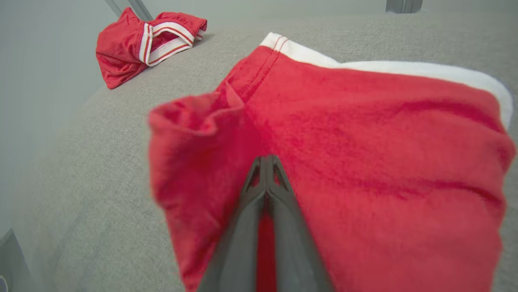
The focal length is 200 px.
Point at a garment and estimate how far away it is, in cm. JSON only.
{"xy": [137, 43], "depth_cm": 32.4}
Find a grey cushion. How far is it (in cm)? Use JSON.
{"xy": [90, 229], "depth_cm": 18.9}
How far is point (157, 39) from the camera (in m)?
0.347
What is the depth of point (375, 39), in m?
0.209
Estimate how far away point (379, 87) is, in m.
0.108
